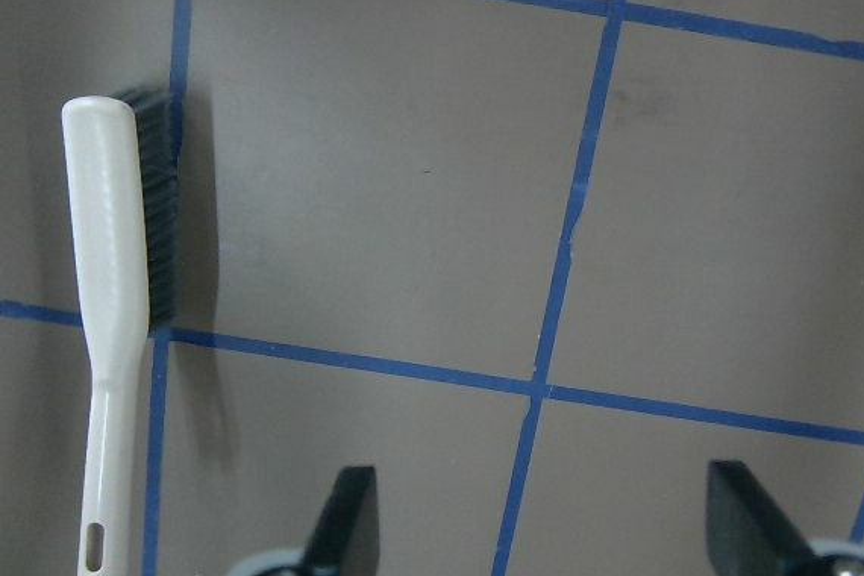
how far ahead along the gripper direction is the brush located at (115, 135)
~8.4 inches

In its own camera frame, must the tool tip rise or drop to point straight at the brush located at (115, 135)?
up

right of the claw: the brush located at (115, 135)? Yes or no?
no

